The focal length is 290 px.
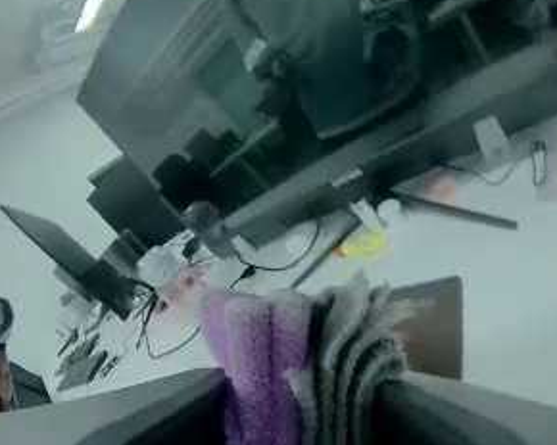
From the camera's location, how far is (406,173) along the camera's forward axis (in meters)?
0.42

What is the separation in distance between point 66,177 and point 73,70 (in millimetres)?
1240

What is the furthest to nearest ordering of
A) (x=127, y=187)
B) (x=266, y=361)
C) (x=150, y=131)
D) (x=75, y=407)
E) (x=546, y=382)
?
(x=127, y=187) → (x=150, y=131) → (x=546, y=382) → (x=266, y=361) → (x=75, y=407)

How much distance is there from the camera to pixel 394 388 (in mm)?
81

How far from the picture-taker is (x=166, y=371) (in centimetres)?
52.0

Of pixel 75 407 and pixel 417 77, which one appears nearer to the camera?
pixel 75 407

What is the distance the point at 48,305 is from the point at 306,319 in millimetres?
3228

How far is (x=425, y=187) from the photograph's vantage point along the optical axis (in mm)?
387

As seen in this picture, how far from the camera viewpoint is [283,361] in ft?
0.30

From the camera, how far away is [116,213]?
1.10 m

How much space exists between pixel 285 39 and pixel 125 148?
32.9 centimetres

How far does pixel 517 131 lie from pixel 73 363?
5.166ft

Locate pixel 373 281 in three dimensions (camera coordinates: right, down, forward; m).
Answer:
(0.117, 0.073, 0.343)

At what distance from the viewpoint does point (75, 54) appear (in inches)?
109.07

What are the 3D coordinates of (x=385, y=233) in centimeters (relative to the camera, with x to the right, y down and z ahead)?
(15.3, 1.5, 40.1)

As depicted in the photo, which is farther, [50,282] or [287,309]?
[50,282]

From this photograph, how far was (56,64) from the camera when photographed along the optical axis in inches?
103.49

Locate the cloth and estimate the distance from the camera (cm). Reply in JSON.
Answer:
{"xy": [354, 398], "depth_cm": 8.8}
